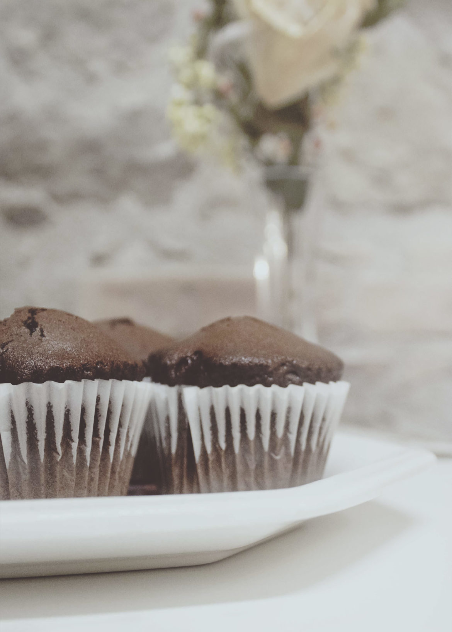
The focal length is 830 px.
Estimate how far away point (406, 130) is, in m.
0.585
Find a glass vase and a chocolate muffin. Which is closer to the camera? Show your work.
Glass vase: at (290, 249), depth ~ 50.6 cm
Chocolate muffin: at (243, 408), depth ~ 30.5 cm
Depths: 30.5 < 50.6
Answer: chocolate muffin
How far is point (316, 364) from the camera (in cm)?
31.8
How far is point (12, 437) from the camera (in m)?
0.283
